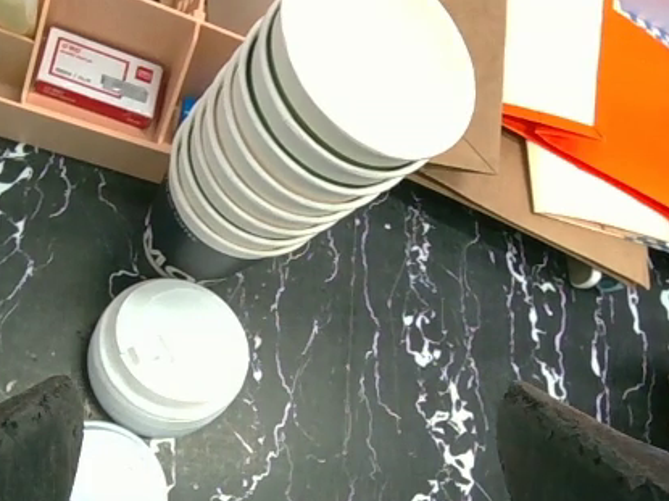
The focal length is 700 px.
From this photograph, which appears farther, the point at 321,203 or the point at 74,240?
the point at 74,240

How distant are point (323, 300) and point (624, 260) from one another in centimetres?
27.9

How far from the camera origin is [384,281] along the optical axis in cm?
52.6

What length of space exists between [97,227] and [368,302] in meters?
0.198

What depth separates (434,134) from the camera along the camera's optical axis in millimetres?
272

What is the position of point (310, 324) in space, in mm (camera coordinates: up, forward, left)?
(-52, 482, 17)

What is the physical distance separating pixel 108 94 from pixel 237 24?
0.111 m

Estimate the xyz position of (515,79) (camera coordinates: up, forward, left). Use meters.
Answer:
(0.138, 0.589, -0.146)

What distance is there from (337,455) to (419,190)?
0.225 meters

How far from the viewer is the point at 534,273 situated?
60.5 cm

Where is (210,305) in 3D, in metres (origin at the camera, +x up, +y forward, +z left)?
(-0.033, 0.412, 0.074)

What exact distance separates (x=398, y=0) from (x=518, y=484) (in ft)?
0.683

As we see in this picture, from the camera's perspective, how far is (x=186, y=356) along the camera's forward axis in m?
0.388

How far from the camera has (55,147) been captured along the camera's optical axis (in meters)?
0.425

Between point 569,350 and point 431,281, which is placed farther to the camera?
point 569,350

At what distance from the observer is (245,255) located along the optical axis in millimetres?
357

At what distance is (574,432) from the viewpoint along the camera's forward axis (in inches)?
4.33

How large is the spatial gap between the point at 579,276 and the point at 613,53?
212 mm

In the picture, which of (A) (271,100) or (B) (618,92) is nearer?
(A) (271,100)

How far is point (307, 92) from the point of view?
248 millimetres

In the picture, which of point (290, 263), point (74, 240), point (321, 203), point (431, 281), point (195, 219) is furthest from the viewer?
point (431, 281)

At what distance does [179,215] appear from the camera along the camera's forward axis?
0.356m

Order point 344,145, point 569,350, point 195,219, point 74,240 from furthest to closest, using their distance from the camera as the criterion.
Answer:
1. point 569,350
2. point 74,240
3. point 195,219
4. point 344,145
